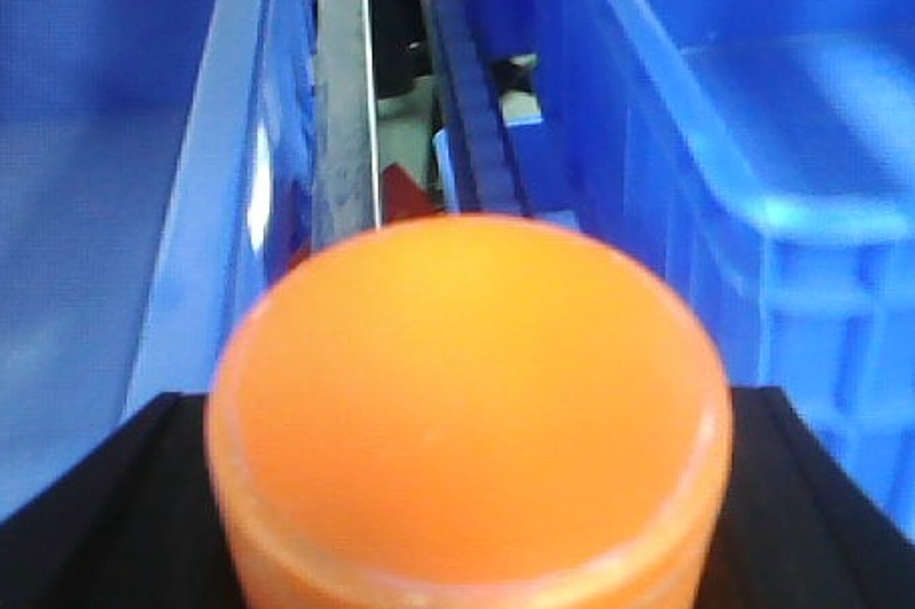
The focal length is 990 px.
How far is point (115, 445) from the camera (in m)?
0.099
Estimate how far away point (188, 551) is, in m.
0.087
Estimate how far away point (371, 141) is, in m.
0.578
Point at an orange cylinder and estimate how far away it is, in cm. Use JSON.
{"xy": [469, 417], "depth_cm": 8.2}
